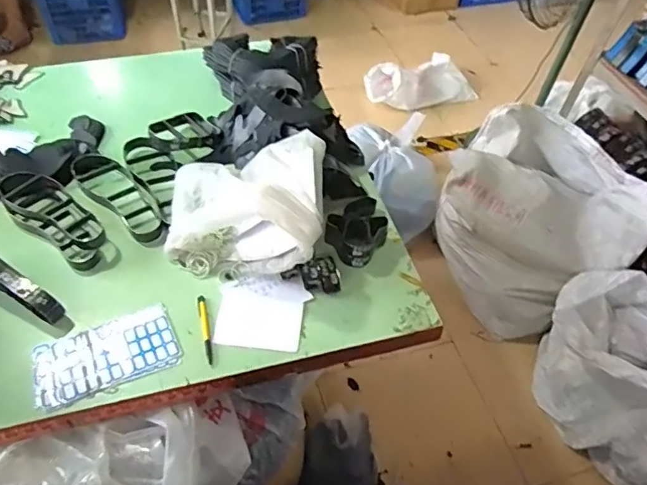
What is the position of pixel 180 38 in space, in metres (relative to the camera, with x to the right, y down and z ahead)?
(-0.747, -1.060, 2.601)

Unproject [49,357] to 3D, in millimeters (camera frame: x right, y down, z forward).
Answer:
(-465, 196, 827)

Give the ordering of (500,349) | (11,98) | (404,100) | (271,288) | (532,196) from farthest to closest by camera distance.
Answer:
1. (404,100)
2. (500,349)
3. (532,196)
4. (11,98)
5. (271,288)

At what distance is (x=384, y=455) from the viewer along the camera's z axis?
4.854ft

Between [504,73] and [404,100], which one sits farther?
[504,73]

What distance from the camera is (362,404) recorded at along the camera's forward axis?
1.566 metres

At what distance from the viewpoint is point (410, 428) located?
1.541 metres

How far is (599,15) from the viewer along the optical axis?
176.9cm

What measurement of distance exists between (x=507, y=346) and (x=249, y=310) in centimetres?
115.6

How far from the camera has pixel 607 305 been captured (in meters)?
1.448

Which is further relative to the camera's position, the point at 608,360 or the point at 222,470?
the point at 608,360

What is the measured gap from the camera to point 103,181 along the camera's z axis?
1084 mm

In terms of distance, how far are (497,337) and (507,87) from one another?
1470 mm

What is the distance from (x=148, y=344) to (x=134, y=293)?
0.114 metres

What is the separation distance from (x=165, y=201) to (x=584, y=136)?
1268 millimetres

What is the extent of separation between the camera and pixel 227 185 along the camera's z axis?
0.950 metres

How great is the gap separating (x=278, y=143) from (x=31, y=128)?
666 mm

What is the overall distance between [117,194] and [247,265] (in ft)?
1.112

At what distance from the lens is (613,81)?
5.201 ft

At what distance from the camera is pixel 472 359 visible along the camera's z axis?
5.621 ft

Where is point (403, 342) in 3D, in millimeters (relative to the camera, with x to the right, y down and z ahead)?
(146, 183, 922)

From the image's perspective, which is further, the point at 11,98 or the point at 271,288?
the point at 11,98

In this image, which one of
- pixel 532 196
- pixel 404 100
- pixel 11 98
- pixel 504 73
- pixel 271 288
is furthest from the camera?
pixel 504 73
